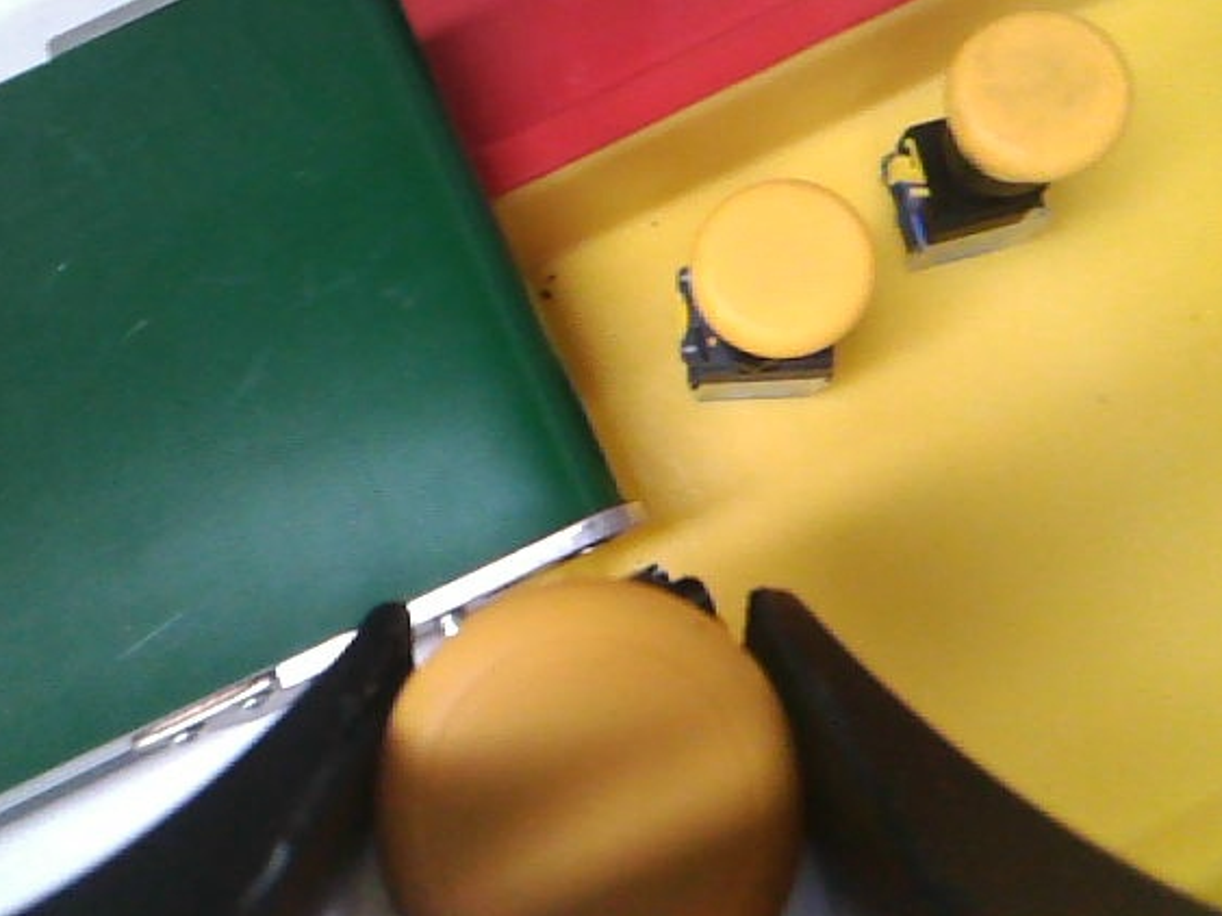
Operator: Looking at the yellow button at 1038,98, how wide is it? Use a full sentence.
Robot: For the yellow button at 1038,98, the width is 1.5 inches.
